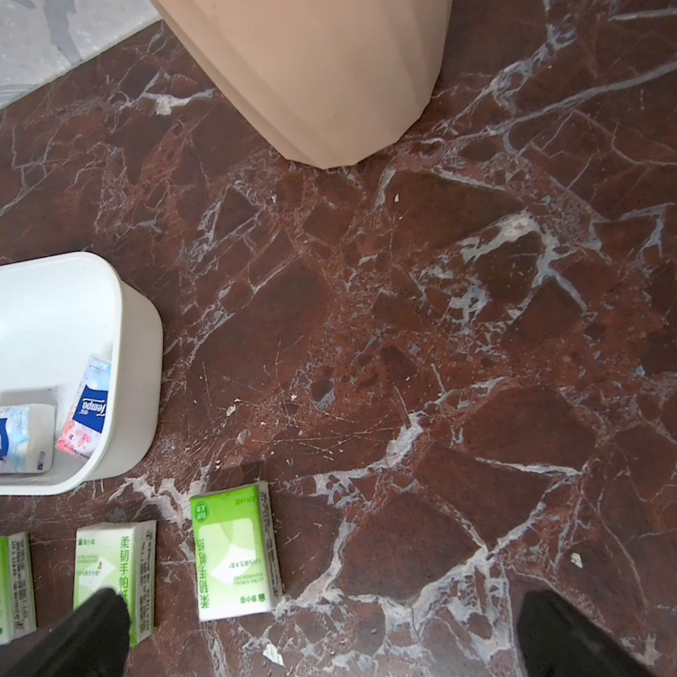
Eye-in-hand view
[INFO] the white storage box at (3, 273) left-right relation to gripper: left
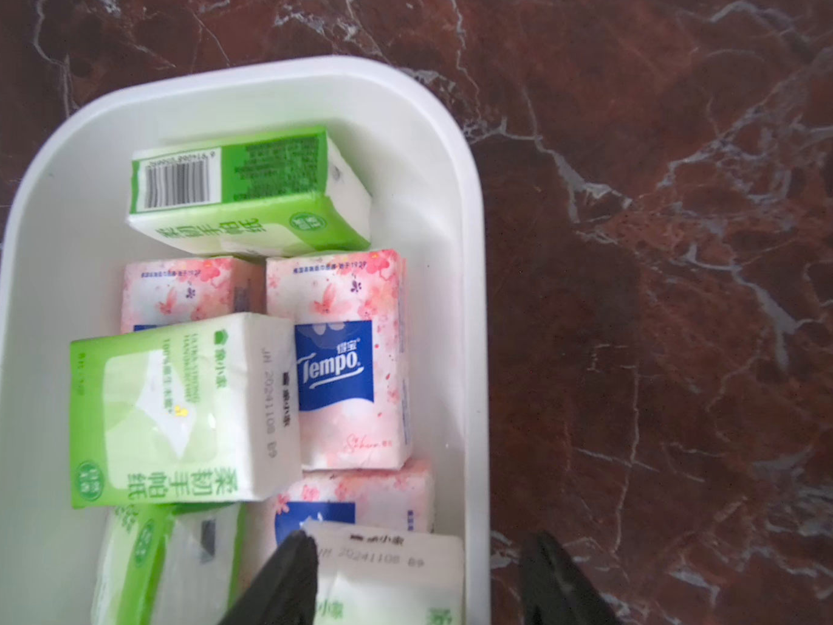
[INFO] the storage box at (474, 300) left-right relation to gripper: right
